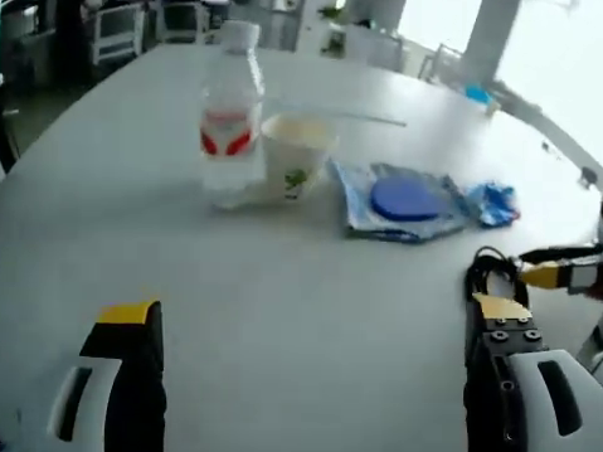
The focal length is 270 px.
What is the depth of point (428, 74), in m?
1.663
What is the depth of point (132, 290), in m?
0.171
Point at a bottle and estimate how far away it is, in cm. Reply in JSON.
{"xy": [234, 83], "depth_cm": 19.4}
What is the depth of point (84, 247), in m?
0.183
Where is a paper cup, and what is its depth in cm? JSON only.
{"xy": [290, 168], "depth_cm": 24.7}
